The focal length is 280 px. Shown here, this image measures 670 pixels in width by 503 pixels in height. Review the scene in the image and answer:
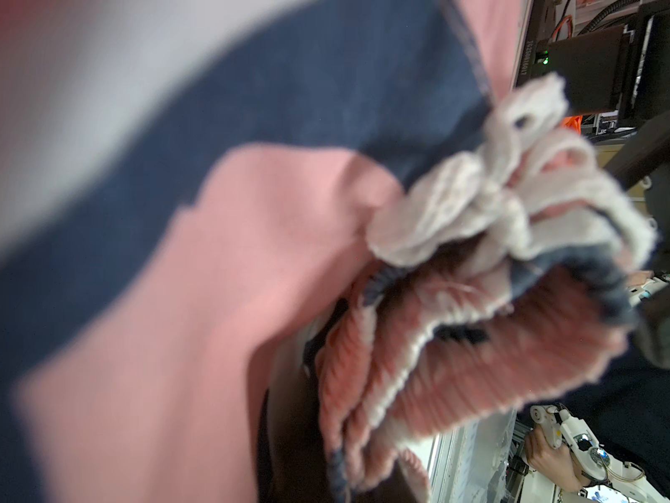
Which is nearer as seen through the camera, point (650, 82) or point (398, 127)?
point (398, 127)

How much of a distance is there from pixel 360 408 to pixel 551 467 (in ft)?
3.10

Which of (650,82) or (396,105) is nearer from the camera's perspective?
(396,105)

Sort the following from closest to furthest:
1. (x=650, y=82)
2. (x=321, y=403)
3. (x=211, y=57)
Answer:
(x=211, y=57)
(x=321, y=403)
(x=650, y=82)

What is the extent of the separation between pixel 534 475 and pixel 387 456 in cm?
100.6

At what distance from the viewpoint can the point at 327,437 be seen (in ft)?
0.21

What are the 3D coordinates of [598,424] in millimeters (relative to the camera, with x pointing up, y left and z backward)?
(-393, -639, -660)

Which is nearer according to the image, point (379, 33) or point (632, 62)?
point (379, 33)

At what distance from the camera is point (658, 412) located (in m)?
0.60

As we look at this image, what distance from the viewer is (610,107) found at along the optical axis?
0.726ft

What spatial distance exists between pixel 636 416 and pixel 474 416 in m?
0.92

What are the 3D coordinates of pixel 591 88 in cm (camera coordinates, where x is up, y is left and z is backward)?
(12.7, -21.4, -22.4)

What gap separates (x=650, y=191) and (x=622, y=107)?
5.41 inches

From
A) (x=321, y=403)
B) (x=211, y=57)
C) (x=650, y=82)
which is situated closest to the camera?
(x=211, y=57)

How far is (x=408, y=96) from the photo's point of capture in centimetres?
5.0

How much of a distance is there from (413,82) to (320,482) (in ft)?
0.26

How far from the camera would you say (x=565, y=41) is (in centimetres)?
22.6

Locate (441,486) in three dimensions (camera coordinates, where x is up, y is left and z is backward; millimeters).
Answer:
(-184, -89, -234)

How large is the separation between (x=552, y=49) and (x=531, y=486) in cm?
96.3

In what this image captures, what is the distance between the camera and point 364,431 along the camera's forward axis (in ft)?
0.21

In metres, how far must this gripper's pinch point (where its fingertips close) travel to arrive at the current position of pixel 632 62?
0.31

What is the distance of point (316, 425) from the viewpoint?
0.08 m

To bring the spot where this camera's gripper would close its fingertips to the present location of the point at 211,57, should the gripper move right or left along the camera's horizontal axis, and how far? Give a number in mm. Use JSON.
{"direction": "left", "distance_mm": 23}

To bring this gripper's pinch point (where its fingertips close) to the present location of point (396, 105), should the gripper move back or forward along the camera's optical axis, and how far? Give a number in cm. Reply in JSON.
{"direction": "back", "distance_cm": 4.6}

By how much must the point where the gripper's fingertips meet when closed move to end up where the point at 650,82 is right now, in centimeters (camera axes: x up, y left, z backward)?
(16.6, -22.9, -10.0)

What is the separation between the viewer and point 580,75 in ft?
0.74

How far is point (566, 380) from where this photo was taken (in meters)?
0.06
